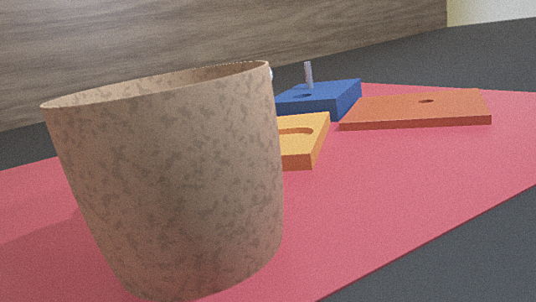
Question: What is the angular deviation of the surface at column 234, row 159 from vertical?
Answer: 2 deg.

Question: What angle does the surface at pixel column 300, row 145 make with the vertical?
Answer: 90 deg.

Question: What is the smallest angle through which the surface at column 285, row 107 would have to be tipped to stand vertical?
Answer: 0 deg.

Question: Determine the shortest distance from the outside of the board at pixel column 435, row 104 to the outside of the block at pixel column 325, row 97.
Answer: 0.6 centimetres.

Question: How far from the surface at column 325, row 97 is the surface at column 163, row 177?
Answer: 27.7 centimetres.

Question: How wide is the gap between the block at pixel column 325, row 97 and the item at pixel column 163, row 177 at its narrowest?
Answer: 17.5 centimetres.

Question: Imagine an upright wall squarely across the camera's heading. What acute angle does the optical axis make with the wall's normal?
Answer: 18 deg.

